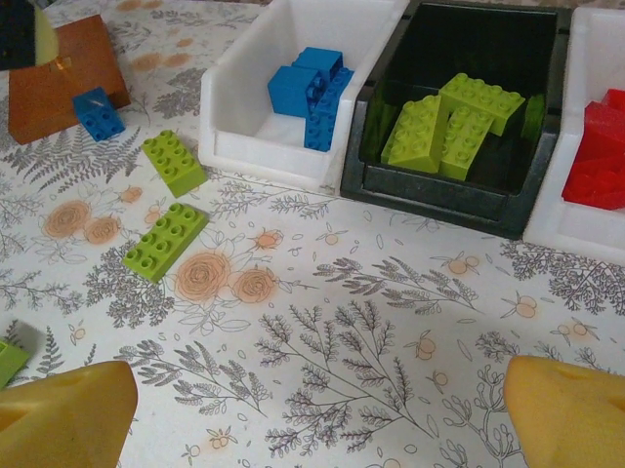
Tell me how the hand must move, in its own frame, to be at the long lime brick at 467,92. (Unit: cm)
13.0 cm to the right, 4.5 cm up and 27.2 cm forward, relative to the hand.

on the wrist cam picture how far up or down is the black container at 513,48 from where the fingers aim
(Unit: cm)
Roughly 7.9 cm up.

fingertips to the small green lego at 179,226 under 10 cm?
nope

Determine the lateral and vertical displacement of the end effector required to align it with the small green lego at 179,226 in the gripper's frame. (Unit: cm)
In gripper coordinates, pointing the fingers straight at the small green lego at 179,226 calls for a shift of 10.3 cm to the left and 4.5 cm down.

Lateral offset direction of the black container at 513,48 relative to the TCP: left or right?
I'm going with right.

